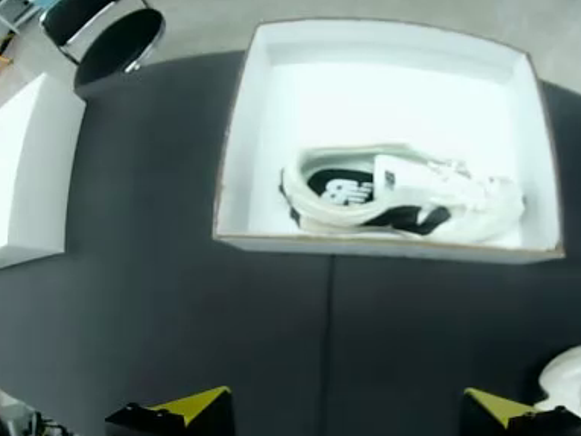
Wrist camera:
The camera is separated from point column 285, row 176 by 316 mm.
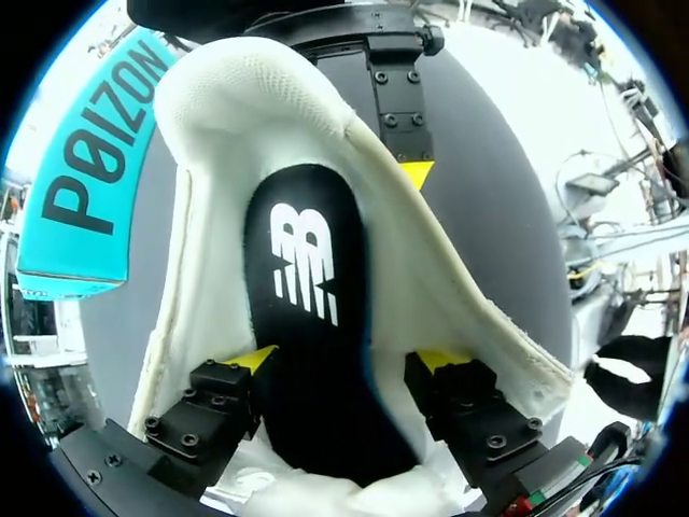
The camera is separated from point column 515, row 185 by 127 mm.
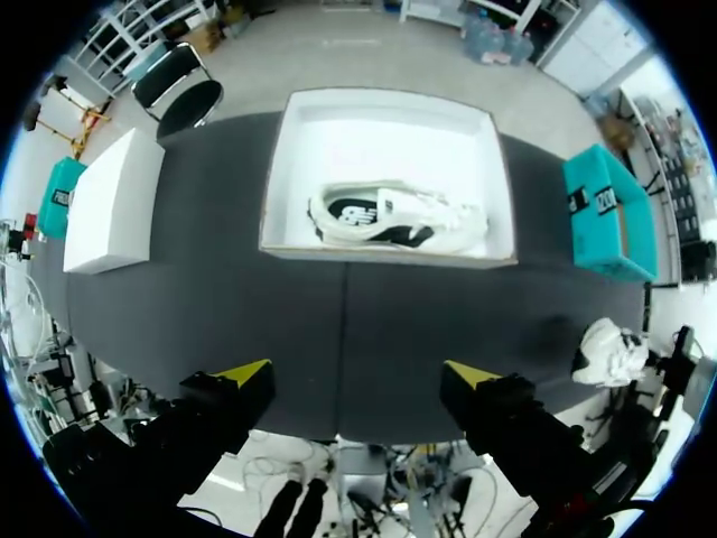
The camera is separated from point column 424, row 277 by 401 mm.
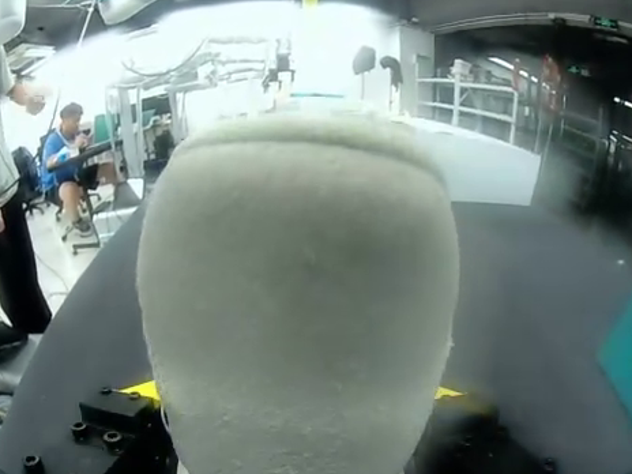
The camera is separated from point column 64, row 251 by 1745 mm.
